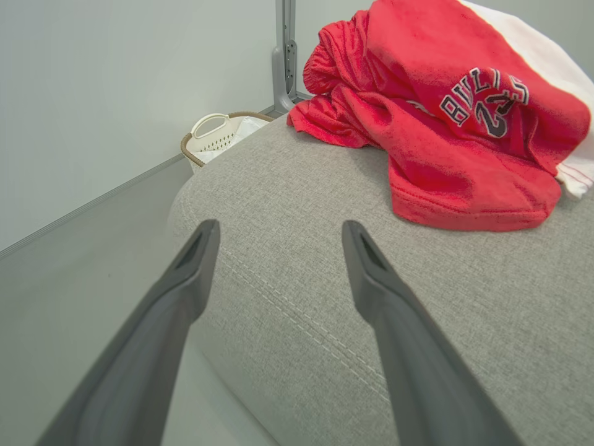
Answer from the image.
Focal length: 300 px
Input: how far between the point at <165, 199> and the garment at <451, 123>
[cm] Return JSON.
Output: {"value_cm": 66.3}
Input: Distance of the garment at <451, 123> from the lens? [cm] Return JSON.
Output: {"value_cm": 20.9}
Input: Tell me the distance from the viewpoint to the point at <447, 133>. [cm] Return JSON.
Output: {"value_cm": 21.4}
